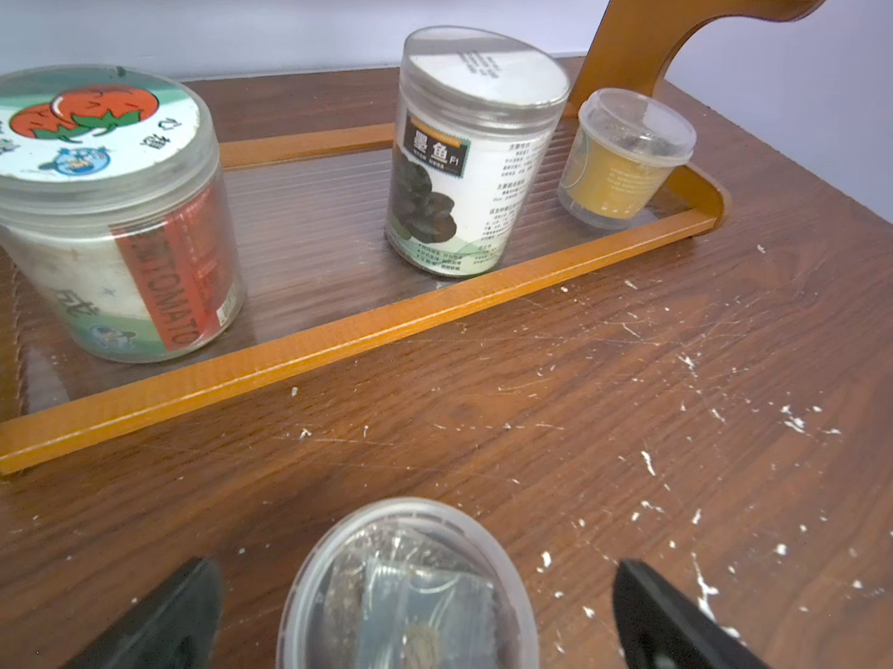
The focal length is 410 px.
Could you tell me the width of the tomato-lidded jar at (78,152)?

Somewhere near 8.8 centimeters.

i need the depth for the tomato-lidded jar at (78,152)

I'd say 13.7 centimeters.

